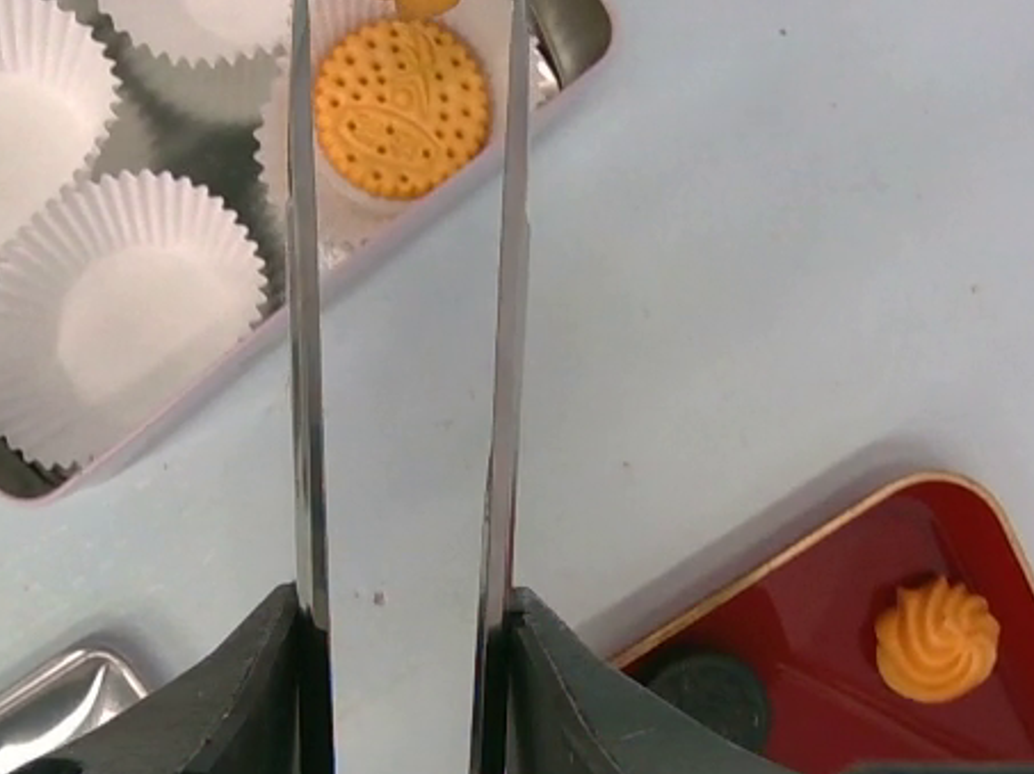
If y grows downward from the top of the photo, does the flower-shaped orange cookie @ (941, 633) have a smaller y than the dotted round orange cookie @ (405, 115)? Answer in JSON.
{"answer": "no"}
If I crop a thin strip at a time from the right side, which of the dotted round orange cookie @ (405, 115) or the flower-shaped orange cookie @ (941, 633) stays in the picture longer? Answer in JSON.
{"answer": "the dotted round orange cookie"}
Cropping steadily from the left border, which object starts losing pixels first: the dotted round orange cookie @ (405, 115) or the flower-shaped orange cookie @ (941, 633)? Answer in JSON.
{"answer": "the dotted round orange cookie"}
